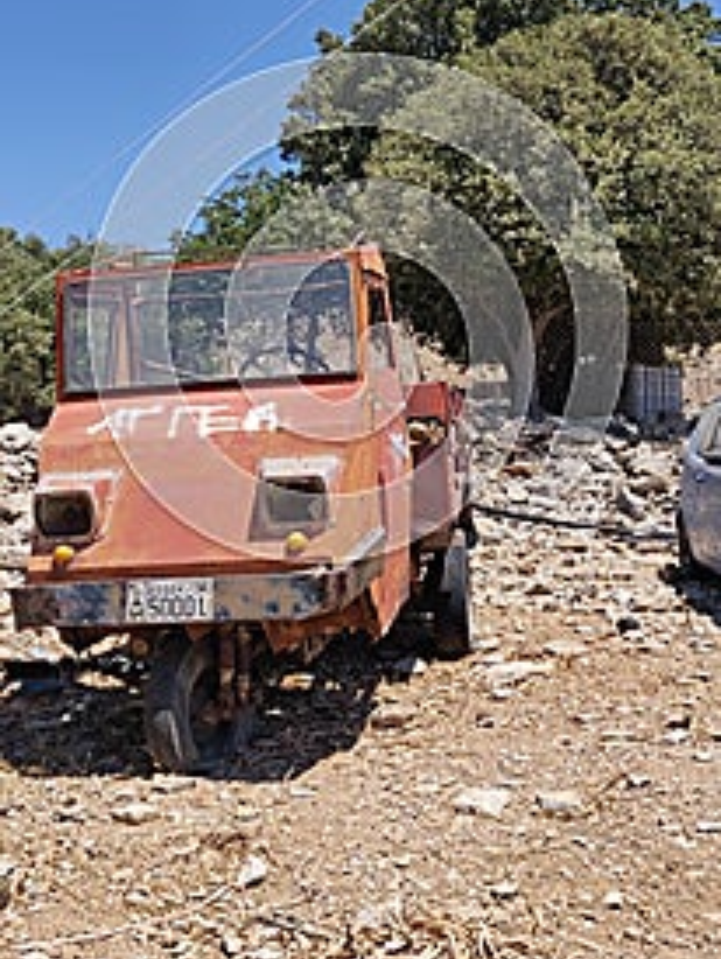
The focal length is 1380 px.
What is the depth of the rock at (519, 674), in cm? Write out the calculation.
Edges: (486, 683), (551, 662)
Real size ≈ 38.1 cm
Size in pixels = sqrt((551 - 486)^2 + (683 - 662)^2) = 68 px
Distance from the camera = focal length * real size / size in pixels = 1380 * 38.1 / 68 = 773.2 cm
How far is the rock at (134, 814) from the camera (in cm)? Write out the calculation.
Edges: (113, 821), (155, 808)
Real size ≈ 17.1 cm
Size in pixels = sqrt((155 - 113)^2 + (821 - 808)^2) = 44 px
Distance from the camera = focal length * real size / size in pixels = 1380 * 17.1 / 44 = 536.3 cm
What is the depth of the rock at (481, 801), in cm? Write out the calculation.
Edges: (454, 798), (508, 805)
Real size ≈ 22.0 cm
Size in pixels = sqrt((508 - 454)^2 + (805 - 798)^2) = 54 px
Distance from the camera = focal length * real size / size in pixels = 1380 * 22.0 / 54 = 562.2 cm
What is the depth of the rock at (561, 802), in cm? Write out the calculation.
Edges: (536, 802), (581, 802)
Real size ≈ 18.3 cm
Size in pixels = 581 - 536 = 45 px
Distance from the camera = focal length * real size / size in pixels = 1380 * 18.3 / 45 = 561.2 cm
